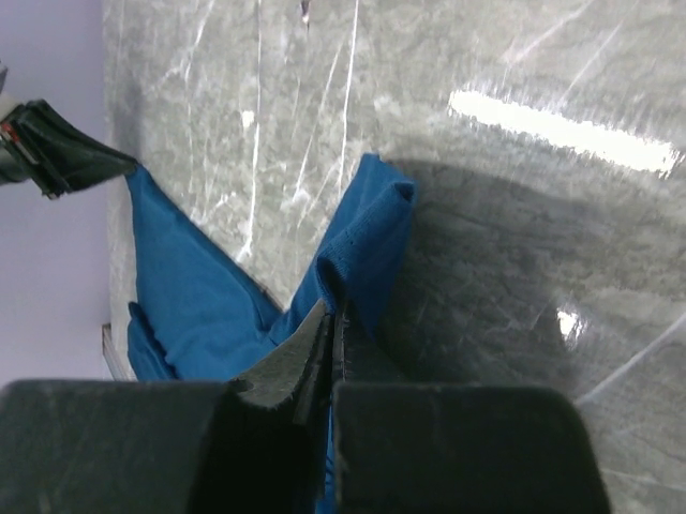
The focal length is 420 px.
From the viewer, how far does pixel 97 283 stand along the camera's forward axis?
31.40 inches

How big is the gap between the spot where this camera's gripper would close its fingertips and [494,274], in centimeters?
7.2

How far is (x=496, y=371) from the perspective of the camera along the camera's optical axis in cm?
18.2

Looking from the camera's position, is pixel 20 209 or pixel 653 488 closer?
pixel 653 488

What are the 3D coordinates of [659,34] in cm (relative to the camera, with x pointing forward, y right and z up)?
(12.5, 9.2, 6.6)

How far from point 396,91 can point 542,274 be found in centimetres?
11.1

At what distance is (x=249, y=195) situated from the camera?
1.074ft

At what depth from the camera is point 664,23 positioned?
12.4cm

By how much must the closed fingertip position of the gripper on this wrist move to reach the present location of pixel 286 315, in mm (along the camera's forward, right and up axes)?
(152, -41, -25)

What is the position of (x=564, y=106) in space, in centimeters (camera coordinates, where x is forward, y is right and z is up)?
(14.8, 7.5, 5.3)

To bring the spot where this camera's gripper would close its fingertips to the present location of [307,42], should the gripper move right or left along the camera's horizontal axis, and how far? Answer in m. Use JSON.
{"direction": "left", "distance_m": 0.022}

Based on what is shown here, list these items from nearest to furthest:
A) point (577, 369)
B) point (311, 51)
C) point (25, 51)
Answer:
point (577, 369)
point (311, 51)
point (25, 51)

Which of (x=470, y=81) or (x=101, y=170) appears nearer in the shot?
(x=470, y=81)

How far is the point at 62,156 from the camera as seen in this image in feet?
1.61

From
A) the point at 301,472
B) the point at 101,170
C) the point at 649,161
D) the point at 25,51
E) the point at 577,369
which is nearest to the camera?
the point at 301,472

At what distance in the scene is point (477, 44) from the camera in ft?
0.56

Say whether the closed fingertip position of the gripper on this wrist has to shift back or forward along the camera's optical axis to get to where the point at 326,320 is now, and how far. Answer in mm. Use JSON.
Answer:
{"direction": "back", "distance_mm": 30}

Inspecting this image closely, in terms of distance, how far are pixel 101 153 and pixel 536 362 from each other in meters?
0.53

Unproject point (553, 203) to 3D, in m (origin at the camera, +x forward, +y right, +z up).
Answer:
(0.155, 0.075, 0.019)

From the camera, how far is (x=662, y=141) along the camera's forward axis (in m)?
0.13

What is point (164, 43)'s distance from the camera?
42.4 cm

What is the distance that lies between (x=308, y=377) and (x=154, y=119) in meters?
0.48

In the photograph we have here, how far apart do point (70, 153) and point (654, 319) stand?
576 mm

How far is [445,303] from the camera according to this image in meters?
0.20

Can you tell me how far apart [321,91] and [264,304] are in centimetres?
15.9

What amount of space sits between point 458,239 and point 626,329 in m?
0.07

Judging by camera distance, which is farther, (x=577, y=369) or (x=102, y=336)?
(x=102, y=336)
